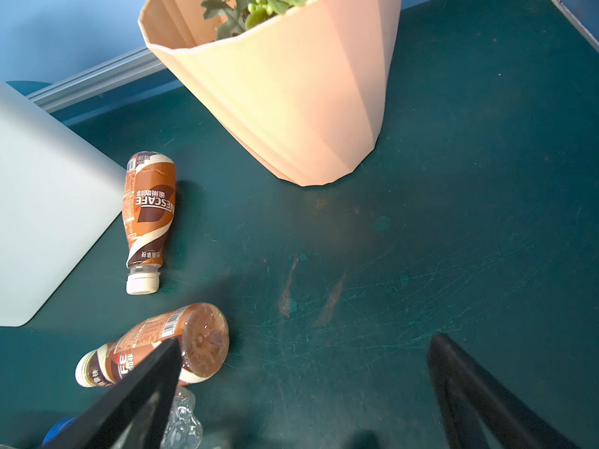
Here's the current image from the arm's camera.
the surface at [501, 100] depth (from camera) (inches)	10.3
the surface at [414, 278] depth (from camera) (inches)	8.9
the surface at [300, 413] depth (from camera) (inches)	8.5
the surface at [425, 162] depth (from camera) (inches)	10.3
the surface at [221, 219] depth (from camera) (inches)	12.4
